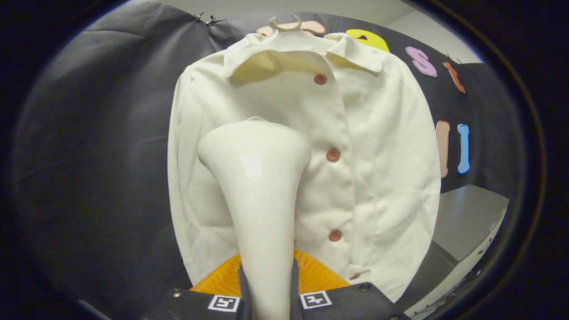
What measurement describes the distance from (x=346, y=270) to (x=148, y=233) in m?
0.354

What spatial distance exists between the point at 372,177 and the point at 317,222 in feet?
0.262

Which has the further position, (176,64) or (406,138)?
(176,64)

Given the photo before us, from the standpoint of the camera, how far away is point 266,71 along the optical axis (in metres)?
0.171

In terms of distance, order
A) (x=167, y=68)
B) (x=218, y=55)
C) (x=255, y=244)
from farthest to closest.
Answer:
(x=167, y=68) > (x=218, y=55) > (x=255, y=244)

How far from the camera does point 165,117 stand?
12.80 inches

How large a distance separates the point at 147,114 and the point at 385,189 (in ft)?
1.554

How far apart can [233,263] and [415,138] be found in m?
0.240

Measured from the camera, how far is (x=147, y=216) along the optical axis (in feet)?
0.791

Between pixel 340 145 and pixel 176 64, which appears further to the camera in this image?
pixel 176 64

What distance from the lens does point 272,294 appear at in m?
0.076

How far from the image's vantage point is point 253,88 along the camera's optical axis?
177 millimetres

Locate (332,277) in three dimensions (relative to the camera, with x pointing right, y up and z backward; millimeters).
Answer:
(32, -82, -79)

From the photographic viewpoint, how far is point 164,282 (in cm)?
19.4

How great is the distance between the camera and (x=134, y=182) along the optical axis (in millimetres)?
241

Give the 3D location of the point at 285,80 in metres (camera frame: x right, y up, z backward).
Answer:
(0.003, 0.102, -0.173)

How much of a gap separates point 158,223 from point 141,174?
0.122 metres

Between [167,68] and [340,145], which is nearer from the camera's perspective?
[340,145]

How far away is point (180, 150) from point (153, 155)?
18.7 centimetres

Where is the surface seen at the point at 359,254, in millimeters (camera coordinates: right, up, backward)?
(91, -122, -156)

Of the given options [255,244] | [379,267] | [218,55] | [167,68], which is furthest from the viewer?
[167,68]

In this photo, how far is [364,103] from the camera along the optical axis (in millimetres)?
171

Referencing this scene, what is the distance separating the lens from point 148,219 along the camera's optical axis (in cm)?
24.0
